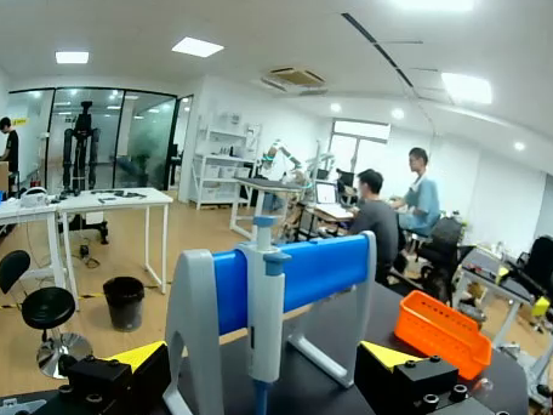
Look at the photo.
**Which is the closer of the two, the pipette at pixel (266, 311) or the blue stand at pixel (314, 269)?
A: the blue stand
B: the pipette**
B

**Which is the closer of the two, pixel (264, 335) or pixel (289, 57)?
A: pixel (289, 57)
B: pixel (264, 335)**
B

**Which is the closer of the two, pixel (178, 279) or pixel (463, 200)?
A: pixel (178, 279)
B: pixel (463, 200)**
A

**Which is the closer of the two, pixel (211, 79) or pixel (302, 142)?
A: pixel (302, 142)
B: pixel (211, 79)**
B

